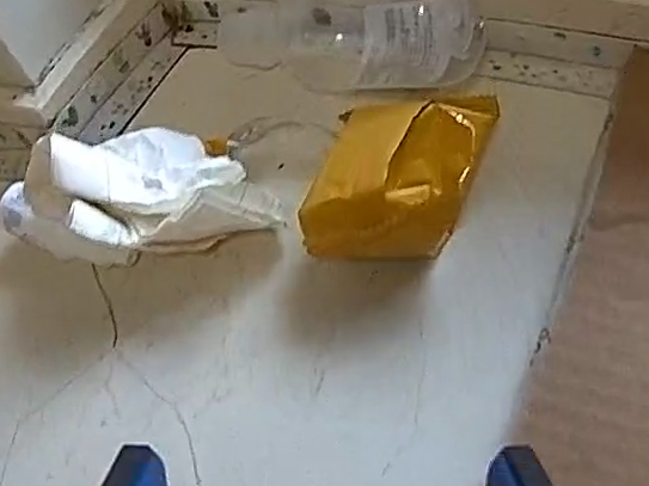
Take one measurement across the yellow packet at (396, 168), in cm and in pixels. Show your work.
Physical size: about 6.3 cm
Edge pixels: (361, 257), (424, 98)
Size in pixels = sqrt((424 - 361)^2 + (257 - 98)^2) = 171 px
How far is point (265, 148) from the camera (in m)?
0.32
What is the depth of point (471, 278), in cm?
25.8
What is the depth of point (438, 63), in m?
0.30
